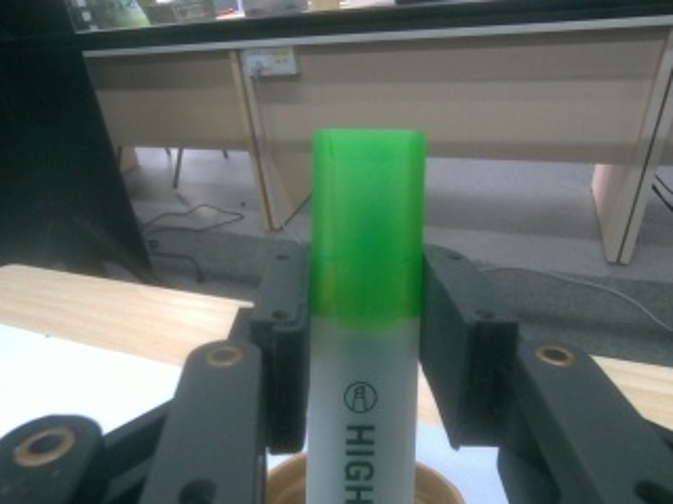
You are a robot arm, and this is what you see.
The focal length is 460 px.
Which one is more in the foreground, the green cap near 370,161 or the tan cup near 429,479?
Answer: The green cap
